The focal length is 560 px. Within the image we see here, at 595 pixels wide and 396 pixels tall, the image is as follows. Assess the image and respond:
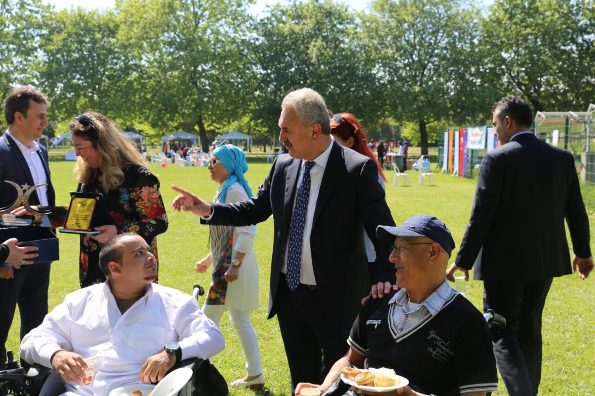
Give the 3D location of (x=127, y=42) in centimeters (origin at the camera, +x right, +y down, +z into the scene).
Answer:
(-1596, -1457, 5266)

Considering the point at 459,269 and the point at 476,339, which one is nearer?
the point at 476,339

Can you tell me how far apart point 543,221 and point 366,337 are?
2.04m

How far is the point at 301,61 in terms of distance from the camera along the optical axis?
1921 inches

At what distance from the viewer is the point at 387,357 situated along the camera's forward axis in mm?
2553

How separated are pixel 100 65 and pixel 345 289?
54222 mm

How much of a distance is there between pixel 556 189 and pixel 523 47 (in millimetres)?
44726

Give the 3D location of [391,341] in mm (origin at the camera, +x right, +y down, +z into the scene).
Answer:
(427, 654, 2553)

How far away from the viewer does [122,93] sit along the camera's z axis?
168 feet

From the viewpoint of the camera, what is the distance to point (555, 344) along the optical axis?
18.0 ft

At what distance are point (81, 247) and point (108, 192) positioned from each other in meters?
0.49

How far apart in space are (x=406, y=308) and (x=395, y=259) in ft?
0.75

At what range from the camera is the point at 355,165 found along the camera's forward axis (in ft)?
10.4

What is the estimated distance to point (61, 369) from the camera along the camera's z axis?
296cm

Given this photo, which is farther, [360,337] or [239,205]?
[239,205]

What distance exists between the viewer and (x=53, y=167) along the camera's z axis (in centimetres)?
3547

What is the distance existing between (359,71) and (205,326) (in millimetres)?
45794

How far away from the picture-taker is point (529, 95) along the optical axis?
4541cm

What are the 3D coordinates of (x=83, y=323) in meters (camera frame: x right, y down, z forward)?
(-1.23, 0.72, 3.23)

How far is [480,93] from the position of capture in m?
43.9

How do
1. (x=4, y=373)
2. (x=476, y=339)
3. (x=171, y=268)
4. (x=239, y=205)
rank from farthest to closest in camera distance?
(x=171, y=268) > (x=239, y=205) > (x=4, y=373) > (x=476, y=339)

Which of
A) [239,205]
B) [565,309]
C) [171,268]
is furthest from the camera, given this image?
[171,268]
